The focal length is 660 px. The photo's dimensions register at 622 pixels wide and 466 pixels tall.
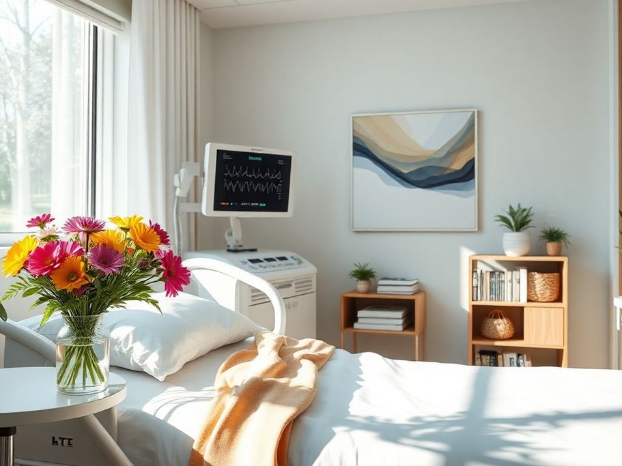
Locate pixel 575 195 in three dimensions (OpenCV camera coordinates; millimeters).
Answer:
(1497, -212, 3757)

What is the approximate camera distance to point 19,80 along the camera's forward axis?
9.41ft

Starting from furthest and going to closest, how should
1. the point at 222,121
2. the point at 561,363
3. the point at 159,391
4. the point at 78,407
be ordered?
the point at 222,121, the point at 561,363, the point at 159,391, the point at 78,407

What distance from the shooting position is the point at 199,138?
393 centimetres

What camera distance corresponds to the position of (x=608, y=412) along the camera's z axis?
166cm

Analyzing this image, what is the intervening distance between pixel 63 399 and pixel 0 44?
192cm

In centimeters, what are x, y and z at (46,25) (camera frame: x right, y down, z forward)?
(-122, -96, 302)

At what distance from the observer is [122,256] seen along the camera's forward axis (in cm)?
146

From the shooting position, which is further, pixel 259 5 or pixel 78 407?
pixel 259 5

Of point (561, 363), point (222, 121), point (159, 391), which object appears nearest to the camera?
point (159, 391)

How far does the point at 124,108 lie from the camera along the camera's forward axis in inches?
136

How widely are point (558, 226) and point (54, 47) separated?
284cm

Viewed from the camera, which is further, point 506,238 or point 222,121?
point 222,121

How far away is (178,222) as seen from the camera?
3.46m

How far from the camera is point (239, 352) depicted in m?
2.09

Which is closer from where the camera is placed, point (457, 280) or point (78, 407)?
point (78, 407)

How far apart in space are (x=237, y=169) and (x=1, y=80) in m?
1.21

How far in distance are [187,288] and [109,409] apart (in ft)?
5.79

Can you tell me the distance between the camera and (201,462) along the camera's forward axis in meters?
1.51

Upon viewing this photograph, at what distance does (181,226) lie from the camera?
3.53m

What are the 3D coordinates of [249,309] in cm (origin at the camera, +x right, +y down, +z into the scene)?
(-31, 38, 325)

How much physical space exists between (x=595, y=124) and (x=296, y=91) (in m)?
1.78

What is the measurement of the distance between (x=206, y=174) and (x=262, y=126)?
1038 millimetres
